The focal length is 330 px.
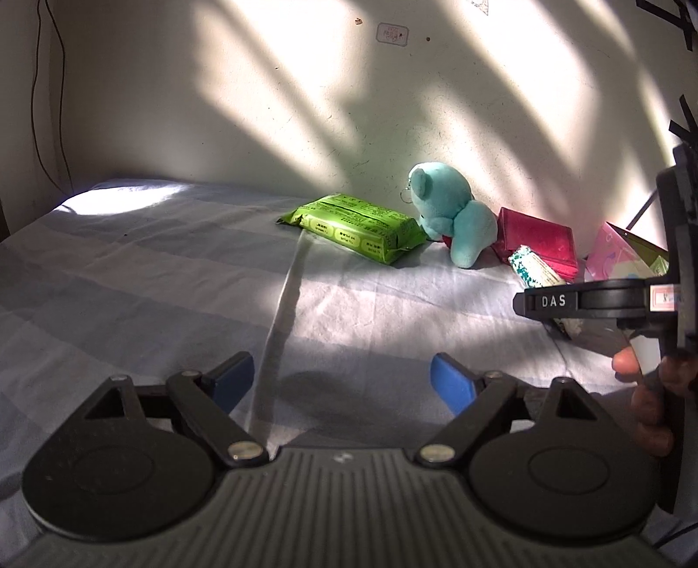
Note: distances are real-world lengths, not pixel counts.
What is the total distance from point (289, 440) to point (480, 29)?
411 millimetres

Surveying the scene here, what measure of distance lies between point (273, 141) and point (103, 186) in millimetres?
275

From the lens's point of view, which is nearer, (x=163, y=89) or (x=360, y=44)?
(x=360, y=44)

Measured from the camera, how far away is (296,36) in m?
0.290

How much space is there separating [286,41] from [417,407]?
380mm

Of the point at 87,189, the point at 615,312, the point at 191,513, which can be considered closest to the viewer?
the point at 191,513

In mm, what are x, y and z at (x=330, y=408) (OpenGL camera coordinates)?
(-6, -66, -160)

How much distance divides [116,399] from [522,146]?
42.7 centimetres

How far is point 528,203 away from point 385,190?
0.620 feet

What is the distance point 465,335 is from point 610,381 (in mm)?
136

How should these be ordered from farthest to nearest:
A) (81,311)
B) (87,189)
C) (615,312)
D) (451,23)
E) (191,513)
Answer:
(87,189) → (451,23) → (81,311) → (615,312) → (191,513)

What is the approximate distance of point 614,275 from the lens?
0.281m

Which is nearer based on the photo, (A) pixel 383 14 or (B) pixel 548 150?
(A) pixel 383 14

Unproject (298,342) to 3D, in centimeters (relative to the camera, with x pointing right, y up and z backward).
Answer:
(-2.6, -3.7, -19.6)

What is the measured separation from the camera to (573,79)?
0.843 ft

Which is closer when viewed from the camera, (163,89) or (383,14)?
(383,14)

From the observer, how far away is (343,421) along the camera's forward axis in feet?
0.503

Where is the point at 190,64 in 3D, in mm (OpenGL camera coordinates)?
(-192, 276, -315)

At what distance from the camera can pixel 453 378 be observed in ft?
0.358

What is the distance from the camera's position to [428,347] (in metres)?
0.204

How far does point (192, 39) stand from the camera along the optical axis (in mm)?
294

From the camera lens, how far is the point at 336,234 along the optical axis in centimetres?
29.7

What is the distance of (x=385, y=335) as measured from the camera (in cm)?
20.9
